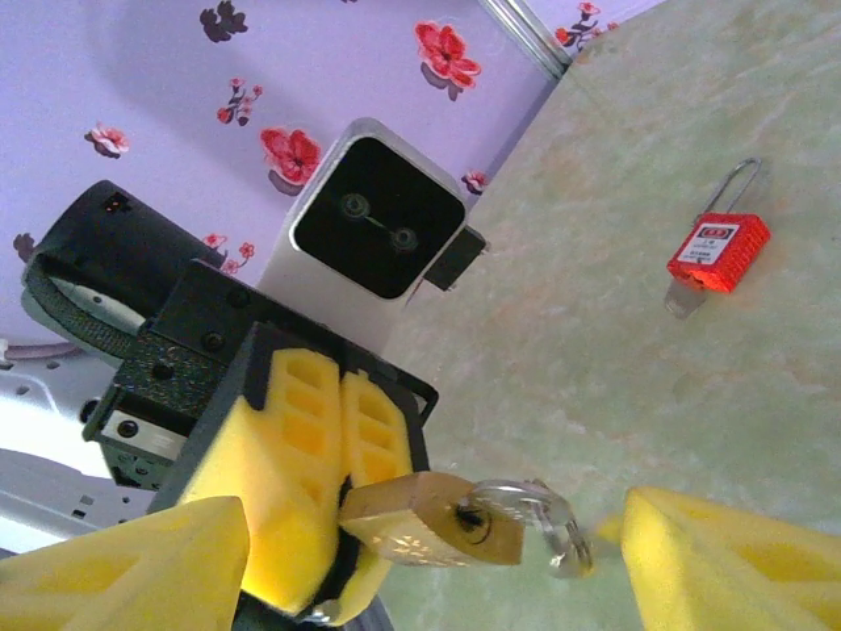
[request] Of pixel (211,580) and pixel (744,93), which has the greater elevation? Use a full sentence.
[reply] Of pixel (211,580) and pixel (744,93), pixel (211,580) is higher.
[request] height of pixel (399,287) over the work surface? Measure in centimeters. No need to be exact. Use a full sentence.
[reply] Measured up from the work surface, pixel (399,287) is at 19 centimeters.
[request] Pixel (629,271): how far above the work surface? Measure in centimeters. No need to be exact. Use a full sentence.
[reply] Relative to the work surface, the height of pixel (629,271) is 0 centimeters.
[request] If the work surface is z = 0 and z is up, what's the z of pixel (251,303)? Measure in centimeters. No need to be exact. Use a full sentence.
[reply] Relative to the work surface, the height of pixel (251,303) is 23 centimeters.
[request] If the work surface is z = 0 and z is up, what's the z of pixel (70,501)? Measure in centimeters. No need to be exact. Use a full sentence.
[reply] Relative to the work surface, the height of pixel (70,501) is 22 centimeters.
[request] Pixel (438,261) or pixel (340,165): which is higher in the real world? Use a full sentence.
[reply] Of pixel (438,261) and pixel (340,165), pixel (340,165) is higher.
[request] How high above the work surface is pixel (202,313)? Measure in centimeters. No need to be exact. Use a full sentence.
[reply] Measured up from the work surface, pixel (202,313) is at 24 centimeters.
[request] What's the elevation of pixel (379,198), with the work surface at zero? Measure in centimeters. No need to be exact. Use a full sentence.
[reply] Relative to the work surface, the height of pixel (379,198) is 22 centimeters.
